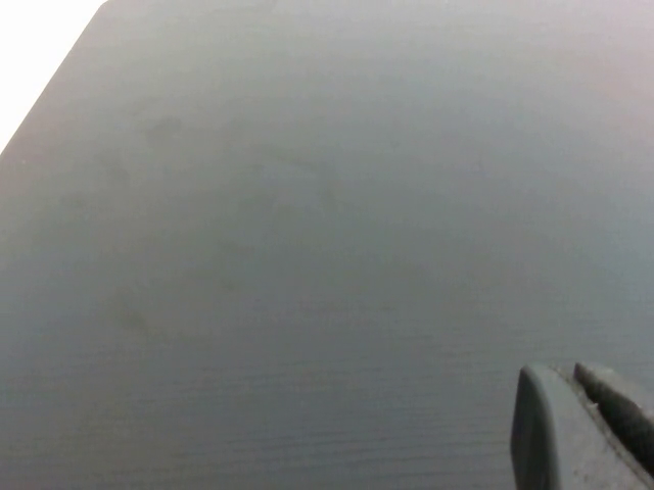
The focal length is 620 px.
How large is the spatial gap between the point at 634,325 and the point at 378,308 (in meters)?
0.093

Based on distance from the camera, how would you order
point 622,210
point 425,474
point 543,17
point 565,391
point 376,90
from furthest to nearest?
point 543,17 → point 376,90 → point 622,210 → point 425,474 → point 565,391

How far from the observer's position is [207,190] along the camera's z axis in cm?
30.4

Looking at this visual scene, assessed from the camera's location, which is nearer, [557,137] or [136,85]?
[557,137]

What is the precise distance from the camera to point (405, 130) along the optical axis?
352 millimetres

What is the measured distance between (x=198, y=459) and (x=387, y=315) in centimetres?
8.5

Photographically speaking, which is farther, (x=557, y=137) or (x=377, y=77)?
(x=377, y=77)

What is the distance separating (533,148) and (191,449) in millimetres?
236

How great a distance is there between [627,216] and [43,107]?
0.331 m

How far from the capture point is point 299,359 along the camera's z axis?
221mm

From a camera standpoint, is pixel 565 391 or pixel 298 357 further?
pixel 298 357

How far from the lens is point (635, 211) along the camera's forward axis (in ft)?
0.940

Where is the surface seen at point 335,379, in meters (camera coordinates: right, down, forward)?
(0.002, 0.044, 0.214)

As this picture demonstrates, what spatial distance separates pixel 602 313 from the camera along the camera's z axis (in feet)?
0.769

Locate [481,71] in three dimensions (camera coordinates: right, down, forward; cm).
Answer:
(10.2, -12.0, 41.7)

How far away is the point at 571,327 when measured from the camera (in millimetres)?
229

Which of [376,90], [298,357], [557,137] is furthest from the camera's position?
[376,90]

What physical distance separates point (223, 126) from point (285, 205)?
9.0cm

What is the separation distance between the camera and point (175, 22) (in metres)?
0.493

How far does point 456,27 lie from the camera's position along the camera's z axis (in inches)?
19.19

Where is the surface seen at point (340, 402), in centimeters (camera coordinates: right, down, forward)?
(0.4, 5.1, 20.7)

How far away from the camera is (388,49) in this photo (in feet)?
1.475

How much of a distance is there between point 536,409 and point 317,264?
0.163 m
